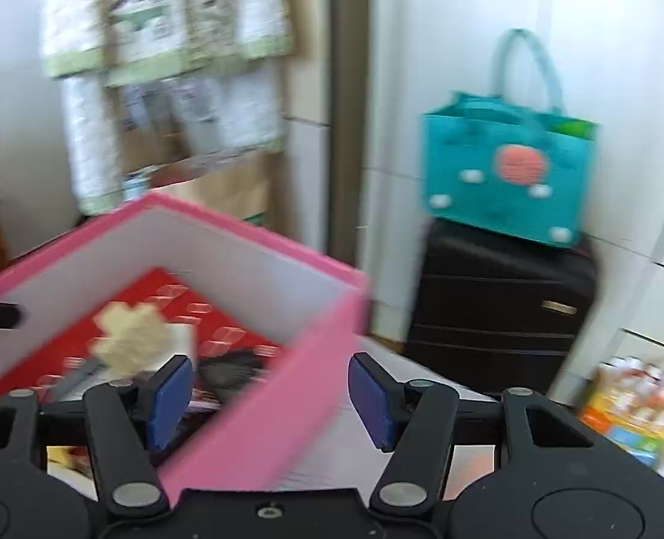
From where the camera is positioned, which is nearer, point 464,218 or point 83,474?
point 83,474

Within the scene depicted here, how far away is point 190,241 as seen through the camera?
365 mm

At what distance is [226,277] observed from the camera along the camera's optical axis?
0.360m

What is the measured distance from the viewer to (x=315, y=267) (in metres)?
0.304

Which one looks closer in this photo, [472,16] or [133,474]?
[133,474]

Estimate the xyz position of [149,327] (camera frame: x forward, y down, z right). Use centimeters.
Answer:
(30.4, 4.2, -13.1)

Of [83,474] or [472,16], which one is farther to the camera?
[472,16]

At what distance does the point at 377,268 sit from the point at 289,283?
3.052ft

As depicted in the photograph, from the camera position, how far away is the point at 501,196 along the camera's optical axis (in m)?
0.760

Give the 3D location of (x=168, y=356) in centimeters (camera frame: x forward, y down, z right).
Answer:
(31.4, 6.5, -12.0)

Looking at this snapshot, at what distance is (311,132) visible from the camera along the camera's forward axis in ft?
4.150

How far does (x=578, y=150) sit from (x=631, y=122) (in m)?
0.219

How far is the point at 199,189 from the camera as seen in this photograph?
43.87 inches

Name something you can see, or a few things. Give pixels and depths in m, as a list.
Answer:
- black suitcase (498, 315): 0.832 m

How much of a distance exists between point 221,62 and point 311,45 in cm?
26.7

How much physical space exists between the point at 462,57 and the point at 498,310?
51.4cm

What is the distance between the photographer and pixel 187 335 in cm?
33.6

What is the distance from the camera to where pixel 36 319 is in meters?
0.302
